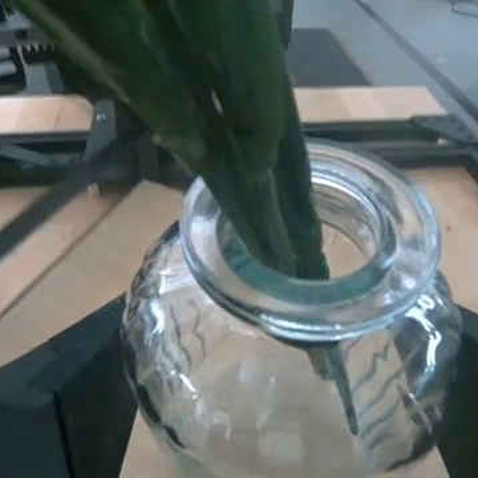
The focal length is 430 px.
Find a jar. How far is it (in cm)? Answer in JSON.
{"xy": [290, 371], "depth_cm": 7.5}
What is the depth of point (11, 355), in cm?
15.3
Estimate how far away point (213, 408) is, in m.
0.076
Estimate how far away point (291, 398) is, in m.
0.075
